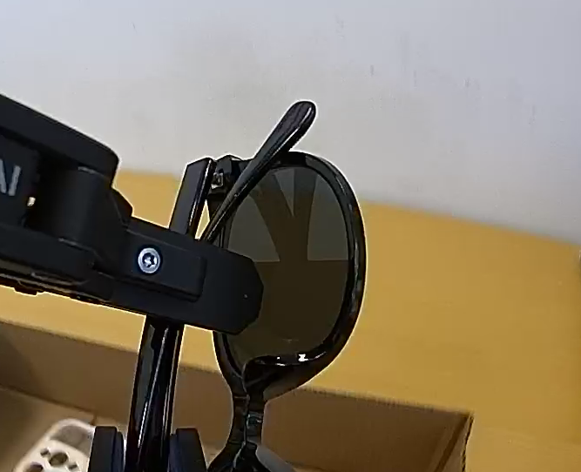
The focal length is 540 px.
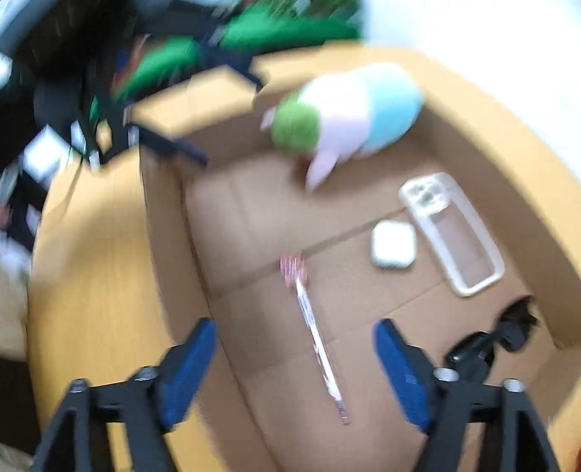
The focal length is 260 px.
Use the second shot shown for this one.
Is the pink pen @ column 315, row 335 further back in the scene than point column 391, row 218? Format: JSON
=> {"answer": false}
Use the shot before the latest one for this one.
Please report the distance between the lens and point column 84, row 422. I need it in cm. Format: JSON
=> {"answer_cm": 37.5}
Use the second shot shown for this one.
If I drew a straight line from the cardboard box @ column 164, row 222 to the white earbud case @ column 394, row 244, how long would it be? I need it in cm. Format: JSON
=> {"answer_cm": 23.3}
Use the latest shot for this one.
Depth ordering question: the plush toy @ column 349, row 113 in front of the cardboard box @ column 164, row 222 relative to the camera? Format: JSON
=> {"answer": false}
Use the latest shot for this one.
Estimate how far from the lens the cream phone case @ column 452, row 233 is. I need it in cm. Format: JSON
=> {"answer_cm": 27.2}
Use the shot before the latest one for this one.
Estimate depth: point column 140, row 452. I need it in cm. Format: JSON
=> {"answer_cm": 10.5}
